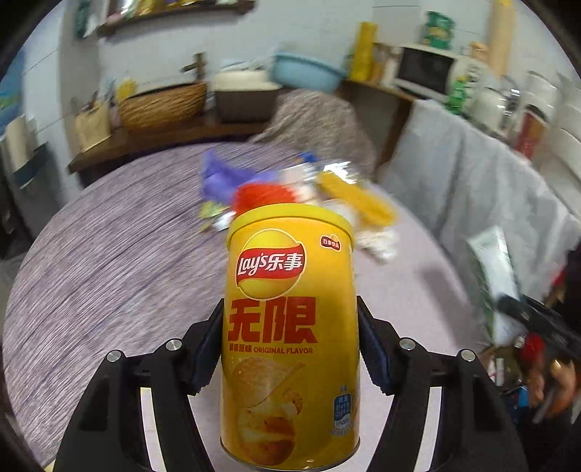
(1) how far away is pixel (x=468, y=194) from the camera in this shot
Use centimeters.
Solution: 49.7cm
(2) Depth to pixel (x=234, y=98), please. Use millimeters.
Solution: 581mm
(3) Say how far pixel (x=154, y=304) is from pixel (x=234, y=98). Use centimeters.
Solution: 64.8cm
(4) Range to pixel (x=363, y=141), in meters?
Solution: 0.885m
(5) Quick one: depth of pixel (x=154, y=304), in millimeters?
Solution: 203mm
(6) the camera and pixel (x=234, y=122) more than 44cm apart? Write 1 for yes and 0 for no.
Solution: 1
